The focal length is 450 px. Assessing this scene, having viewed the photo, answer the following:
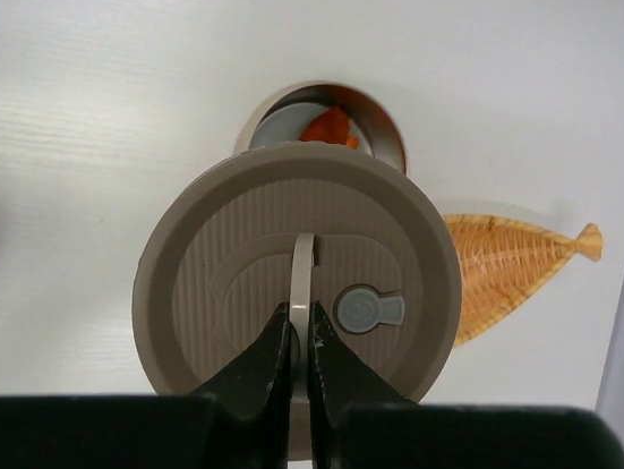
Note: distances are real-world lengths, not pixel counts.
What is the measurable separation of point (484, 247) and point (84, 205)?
302mm

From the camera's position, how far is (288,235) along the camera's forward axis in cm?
16.0

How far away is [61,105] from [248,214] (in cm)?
19.9

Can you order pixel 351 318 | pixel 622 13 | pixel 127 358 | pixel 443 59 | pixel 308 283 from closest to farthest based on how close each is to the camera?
pixel 308 283, pixel 351 318, pixel 127 358, pixel 443 59, pixel 622 13

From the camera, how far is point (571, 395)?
1.419ft

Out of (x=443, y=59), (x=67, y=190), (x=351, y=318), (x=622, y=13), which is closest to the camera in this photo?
(x=351, y=318)

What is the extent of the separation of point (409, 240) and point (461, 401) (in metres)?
0.29

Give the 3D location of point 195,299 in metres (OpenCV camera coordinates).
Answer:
(-0.041, 0.023, 0.157)

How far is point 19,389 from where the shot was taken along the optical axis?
0.29 metres

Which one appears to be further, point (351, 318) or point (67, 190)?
point (67, 190)

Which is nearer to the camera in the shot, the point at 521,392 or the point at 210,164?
the point at 210,164

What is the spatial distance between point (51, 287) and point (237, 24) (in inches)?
8.54

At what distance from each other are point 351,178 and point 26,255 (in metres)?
0.24

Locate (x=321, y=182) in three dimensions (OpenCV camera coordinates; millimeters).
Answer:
(3, -18, 161)

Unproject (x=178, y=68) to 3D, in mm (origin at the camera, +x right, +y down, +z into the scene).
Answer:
(-90, -111, 300)

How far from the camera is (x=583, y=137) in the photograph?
1.321 feet

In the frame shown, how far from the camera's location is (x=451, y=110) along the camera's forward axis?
36.1 centimetres

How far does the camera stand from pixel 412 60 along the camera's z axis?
0.35 meters

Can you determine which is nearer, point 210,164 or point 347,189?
point 347,189

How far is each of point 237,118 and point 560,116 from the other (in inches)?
11.13

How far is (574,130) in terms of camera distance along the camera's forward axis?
0.40m

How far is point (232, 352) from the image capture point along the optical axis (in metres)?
0.16

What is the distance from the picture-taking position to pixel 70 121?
0.28 m
